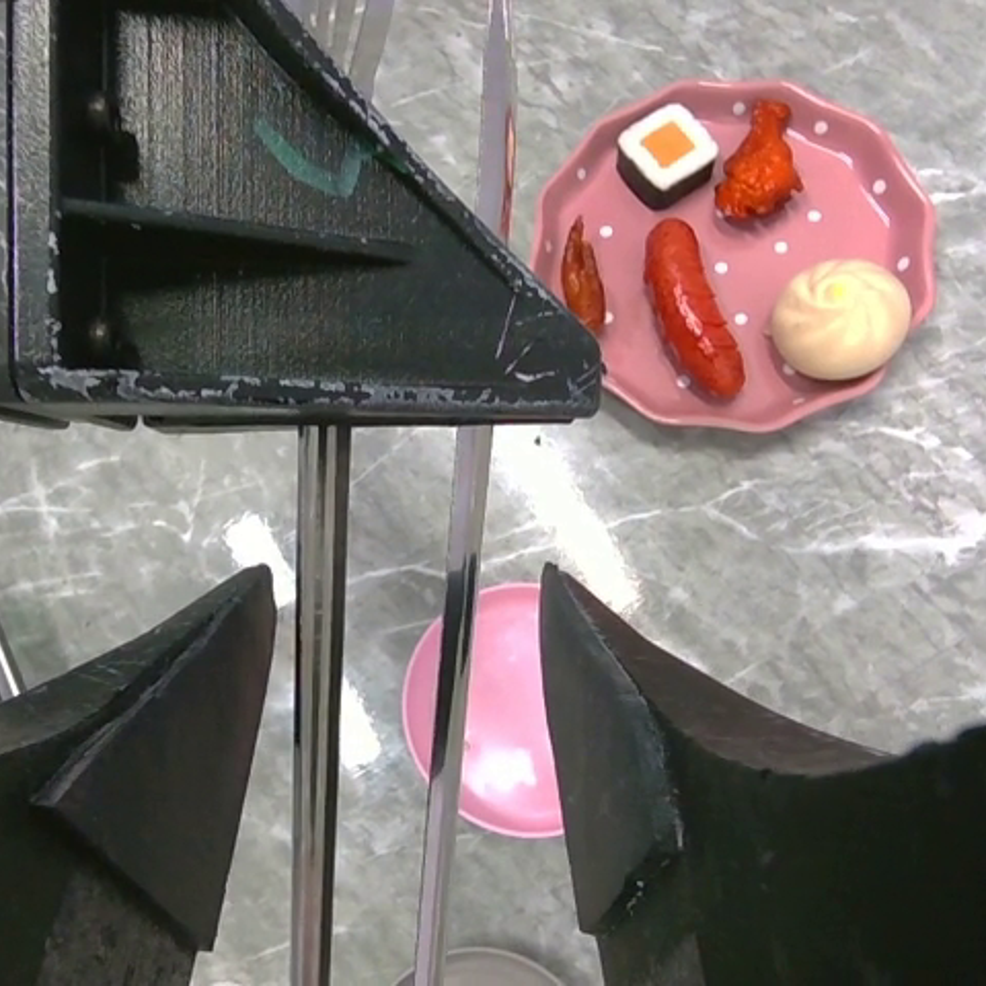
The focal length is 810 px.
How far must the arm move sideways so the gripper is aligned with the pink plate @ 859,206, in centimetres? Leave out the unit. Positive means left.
-22
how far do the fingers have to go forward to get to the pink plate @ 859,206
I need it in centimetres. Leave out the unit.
30
